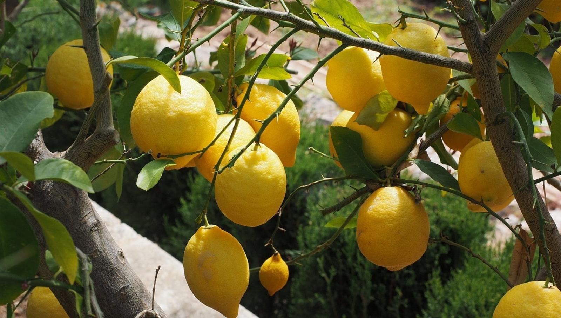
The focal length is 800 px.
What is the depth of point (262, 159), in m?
0.70
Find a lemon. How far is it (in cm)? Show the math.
Pixel: (173, 119)
Edges: (130, 118), (216, 119)
Span in pixels = sqrt((216 - 130)^2 + (119 - 118)^2) = 86 px
Actual span: about 7.5 cm
Distance = focal length * actual span / span in pixels = 800 * 7.5 / 86 = 69.8 cm
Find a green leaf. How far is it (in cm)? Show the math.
Pixel: (54, 239)
Edges: (16, 190), (77, 271)
Span in pixels = sqrt((77 - 16)^2 + (271 - 190)^2) = 101 px
Actual span: about 7.4 cm
Distance = focal length * actual span / span in pixels = 800 * 7.4 / 101 = 58.6 cm
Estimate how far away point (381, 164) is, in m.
0.82
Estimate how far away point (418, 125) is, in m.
0.80
